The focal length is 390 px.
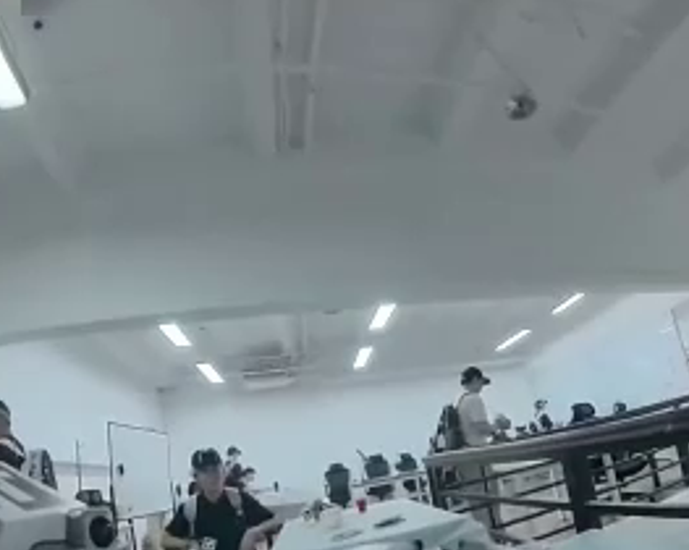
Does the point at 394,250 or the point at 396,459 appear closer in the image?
the point at 394,250

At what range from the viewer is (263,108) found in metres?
2.827

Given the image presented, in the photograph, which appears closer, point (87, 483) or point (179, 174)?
point (179, 174)

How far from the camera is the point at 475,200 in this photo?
10.884ft

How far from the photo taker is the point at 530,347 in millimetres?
4859

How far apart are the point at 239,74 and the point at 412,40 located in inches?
46.85

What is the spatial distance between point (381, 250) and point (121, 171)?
2.141m

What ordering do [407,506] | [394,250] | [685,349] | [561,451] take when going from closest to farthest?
[561,451], [407,506], [394,250], [685,349]

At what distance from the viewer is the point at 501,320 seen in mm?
4943

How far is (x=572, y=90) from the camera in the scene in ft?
10.020

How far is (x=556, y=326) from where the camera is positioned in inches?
190.07

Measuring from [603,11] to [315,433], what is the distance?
5.444 meters

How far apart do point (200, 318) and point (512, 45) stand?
2.974 m

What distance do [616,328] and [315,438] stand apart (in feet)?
14.591

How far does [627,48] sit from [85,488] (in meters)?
7.208

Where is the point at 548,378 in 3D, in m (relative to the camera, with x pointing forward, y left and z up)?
(4.597, -2.658, -1.308)

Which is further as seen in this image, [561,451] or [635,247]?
[635,247]

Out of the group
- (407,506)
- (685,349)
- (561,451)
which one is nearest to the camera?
(561,451)

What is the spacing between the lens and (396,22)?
2508 mm

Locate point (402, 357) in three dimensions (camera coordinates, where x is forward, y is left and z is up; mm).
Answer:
(4948, -720, -1045)

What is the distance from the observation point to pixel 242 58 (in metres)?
2.447

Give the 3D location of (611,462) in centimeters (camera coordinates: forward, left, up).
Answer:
(264.7, -227.4, -157.0)

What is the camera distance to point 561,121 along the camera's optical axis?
3382 millimetres
